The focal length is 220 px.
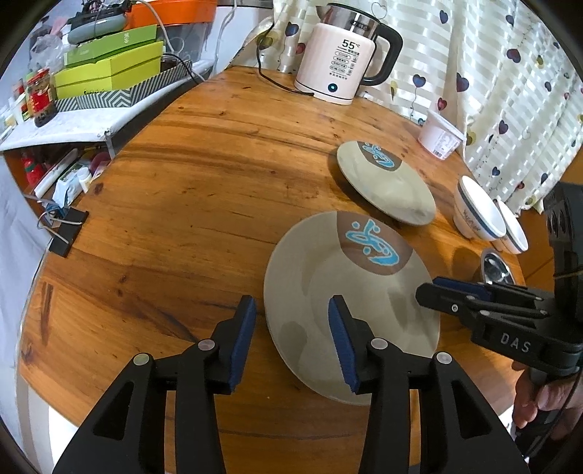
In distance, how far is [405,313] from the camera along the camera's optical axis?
0.511 feet

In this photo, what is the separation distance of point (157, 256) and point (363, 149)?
0.28 m

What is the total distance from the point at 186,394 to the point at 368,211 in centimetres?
23.1

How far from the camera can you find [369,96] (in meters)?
0.52

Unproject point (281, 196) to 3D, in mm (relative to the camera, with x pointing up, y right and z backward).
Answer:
(46, -8, -212)

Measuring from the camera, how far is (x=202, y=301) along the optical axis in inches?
5.57

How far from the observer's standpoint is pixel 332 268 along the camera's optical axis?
15.7cm

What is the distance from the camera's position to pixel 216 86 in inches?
13.41

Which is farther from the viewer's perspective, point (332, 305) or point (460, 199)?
point (460, 199)

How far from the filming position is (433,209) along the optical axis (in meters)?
0.24

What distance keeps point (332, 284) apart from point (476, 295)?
0.355 feet

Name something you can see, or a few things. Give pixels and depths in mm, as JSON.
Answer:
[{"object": "counter", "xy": [200, 175], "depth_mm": 202}]

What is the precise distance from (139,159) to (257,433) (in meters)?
0.28

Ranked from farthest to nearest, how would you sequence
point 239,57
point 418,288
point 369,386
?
1. point 239,57
2. point 418,288
3. point 369,386

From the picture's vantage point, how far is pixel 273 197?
0.681 ft

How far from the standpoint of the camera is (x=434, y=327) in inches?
5.74

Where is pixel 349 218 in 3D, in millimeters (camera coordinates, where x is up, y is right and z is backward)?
(22, 50, -181)

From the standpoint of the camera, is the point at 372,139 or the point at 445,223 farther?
the point at 372,139
